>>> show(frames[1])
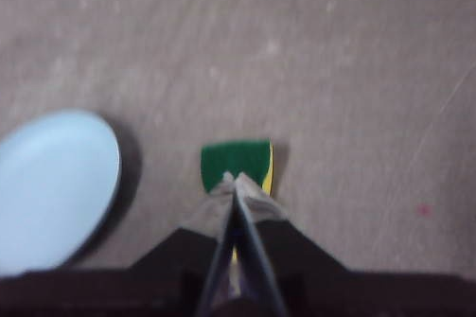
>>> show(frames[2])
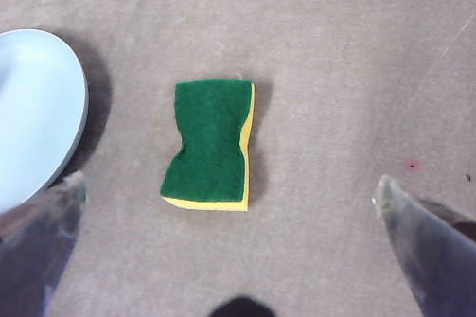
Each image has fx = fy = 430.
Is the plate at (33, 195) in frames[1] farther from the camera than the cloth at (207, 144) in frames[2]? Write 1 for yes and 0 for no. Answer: 1
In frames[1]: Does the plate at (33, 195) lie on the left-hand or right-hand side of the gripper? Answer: left
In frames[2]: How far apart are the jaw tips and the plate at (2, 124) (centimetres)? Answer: 38.5
